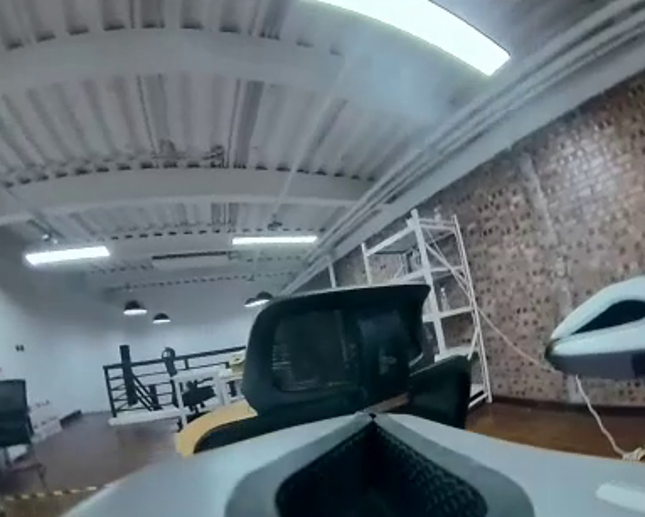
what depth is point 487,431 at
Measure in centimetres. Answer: Roughly 154.0 centimetres from the viewpoint.
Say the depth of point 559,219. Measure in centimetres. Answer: About 152.1 centimetres from the camera.
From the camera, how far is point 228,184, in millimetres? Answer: Roughly 2912 millimetres.
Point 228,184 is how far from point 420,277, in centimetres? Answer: Roughly 234.0 centimetres in a straight line.
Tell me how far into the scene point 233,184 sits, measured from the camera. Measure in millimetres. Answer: It's roughly 2933 millimetres from the lens.
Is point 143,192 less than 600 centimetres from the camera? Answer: Yes
